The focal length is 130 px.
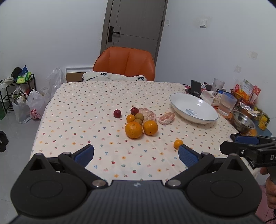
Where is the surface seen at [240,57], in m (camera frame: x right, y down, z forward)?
(0.826, -0.457, 0.695)

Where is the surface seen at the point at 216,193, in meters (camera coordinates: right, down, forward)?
(0.038, 0.038, 0.045)

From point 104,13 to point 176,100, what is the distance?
1604 mm

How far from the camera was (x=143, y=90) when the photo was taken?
586 mm

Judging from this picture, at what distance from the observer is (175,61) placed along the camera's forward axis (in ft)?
4.93

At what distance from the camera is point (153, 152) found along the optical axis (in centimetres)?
28.4

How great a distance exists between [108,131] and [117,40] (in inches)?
64.42

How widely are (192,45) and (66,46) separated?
5.159ft

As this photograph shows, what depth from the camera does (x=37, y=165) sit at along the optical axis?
68 millimetres

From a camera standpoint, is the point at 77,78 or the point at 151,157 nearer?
the point at 151,157

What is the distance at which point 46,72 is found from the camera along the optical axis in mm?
1399

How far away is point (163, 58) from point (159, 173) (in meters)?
1.79

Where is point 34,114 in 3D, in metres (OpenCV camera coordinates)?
(-1.239, -0.004, 1.184)

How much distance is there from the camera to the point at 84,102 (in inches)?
16.48

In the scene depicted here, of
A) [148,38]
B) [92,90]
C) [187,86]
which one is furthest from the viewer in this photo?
[148,38]

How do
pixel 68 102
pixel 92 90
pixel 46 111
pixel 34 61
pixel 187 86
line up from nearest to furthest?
pixel 46 111 → pixel 68 102 → pixel 92 90 → pixel 187 86 → pixel 34 61

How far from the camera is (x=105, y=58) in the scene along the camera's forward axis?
899 mm

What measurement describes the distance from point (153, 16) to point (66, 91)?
5.811 feet

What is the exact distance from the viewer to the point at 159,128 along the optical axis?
364 millimetres

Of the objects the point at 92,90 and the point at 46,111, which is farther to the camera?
the point at 92,90

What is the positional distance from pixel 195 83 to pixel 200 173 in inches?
26.78

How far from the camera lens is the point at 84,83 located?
0.56 m

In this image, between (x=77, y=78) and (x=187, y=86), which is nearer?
(x=187, y=86)
